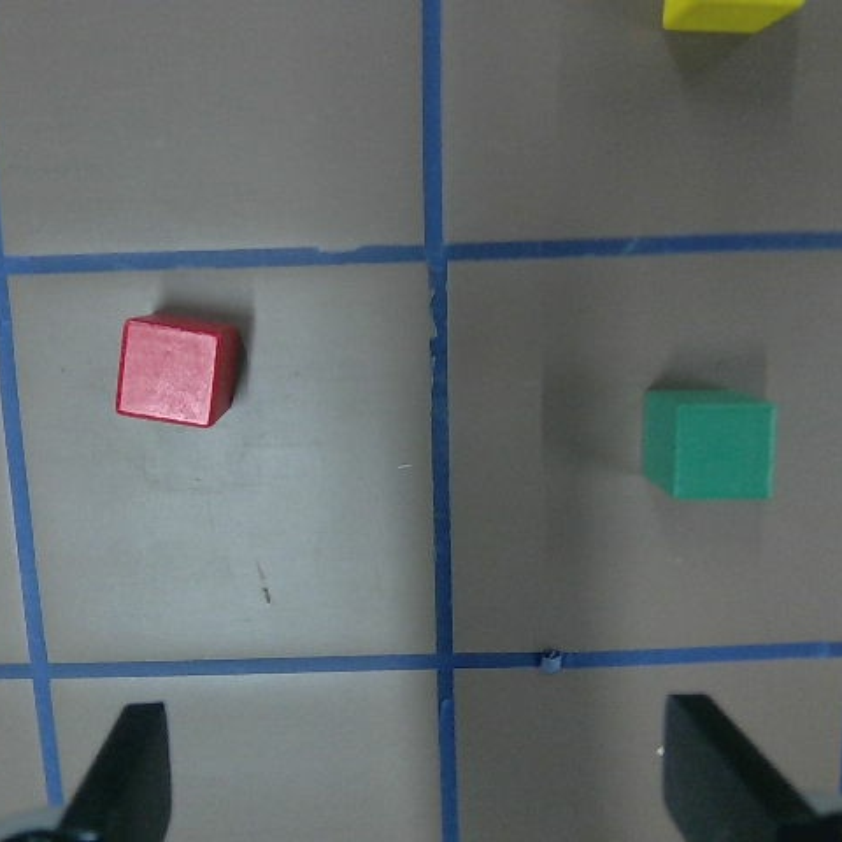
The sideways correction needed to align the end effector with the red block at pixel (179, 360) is 3.8 inches to the left.
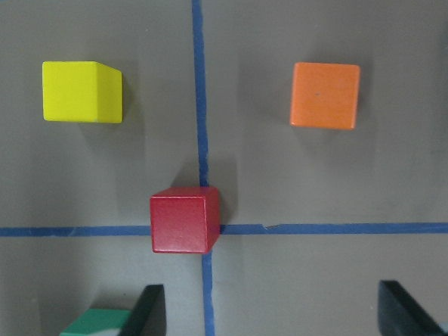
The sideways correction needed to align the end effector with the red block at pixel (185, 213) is 2.4 inches to the left.
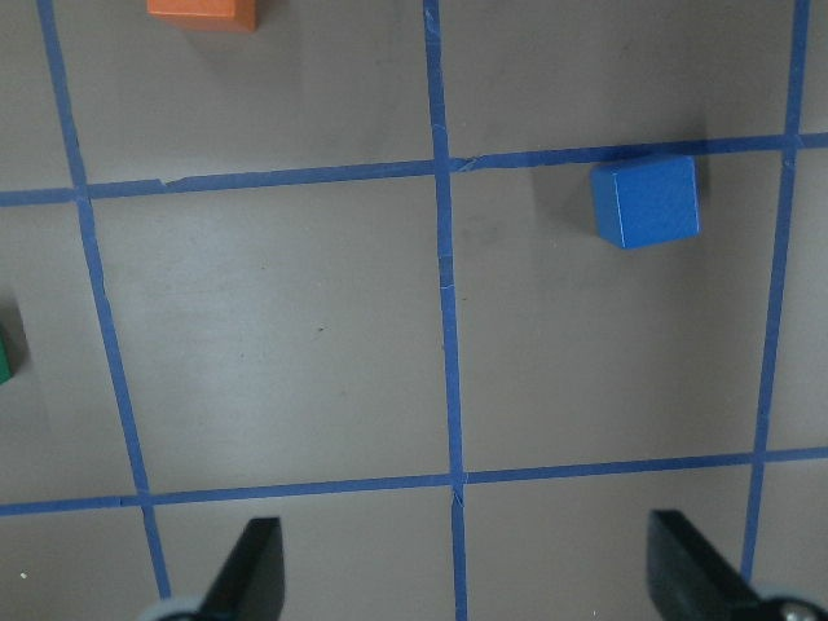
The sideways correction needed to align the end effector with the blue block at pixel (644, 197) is 4.9 inches to the right.
